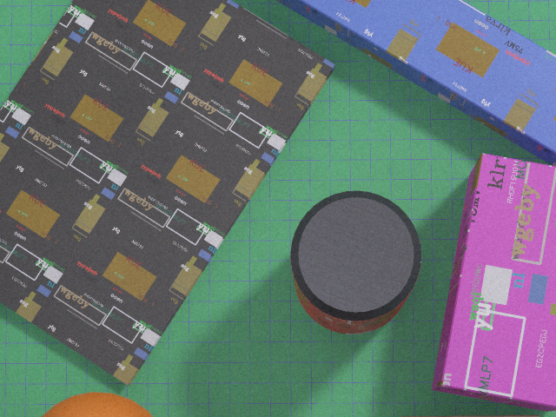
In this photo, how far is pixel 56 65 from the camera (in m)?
0.99

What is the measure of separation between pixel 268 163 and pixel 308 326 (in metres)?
0.10

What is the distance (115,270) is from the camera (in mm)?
975

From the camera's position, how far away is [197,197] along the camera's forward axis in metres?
0.98

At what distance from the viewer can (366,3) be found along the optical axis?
0.97 metres

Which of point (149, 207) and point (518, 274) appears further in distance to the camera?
point (149, 207)

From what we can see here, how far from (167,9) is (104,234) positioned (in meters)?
0.14

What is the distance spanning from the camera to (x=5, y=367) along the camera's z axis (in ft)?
3.21

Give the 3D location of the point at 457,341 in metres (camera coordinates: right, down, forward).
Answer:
(0.094, 0.070, 0.895)

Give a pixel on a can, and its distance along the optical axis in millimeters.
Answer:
(354, 261), 860 millimeters

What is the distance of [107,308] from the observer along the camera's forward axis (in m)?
0.97

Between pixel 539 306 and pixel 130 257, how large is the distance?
0.24 metres

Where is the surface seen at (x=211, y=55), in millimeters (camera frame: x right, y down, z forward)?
(-38, -89, 991)

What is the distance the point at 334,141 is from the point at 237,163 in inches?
2.28

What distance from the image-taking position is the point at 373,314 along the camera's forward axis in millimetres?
858

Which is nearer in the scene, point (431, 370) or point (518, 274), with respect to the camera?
point (518, 274)

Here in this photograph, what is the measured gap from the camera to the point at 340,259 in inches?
33.86
